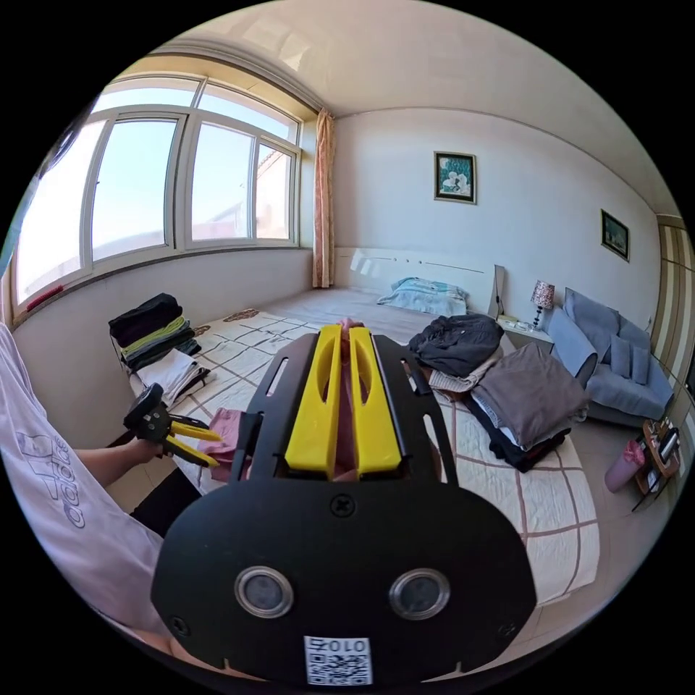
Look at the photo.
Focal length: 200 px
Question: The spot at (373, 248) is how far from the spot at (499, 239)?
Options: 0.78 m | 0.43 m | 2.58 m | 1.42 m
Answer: 1.42 m

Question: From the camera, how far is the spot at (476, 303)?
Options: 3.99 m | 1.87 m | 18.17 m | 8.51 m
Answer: 1.87 m

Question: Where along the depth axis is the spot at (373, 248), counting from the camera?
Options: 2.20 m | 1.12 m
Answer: 2.20 m

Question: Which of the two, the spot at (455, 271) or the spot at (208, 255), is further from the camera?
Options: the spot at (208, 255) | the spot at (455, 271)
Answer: the spot at (455, 271)

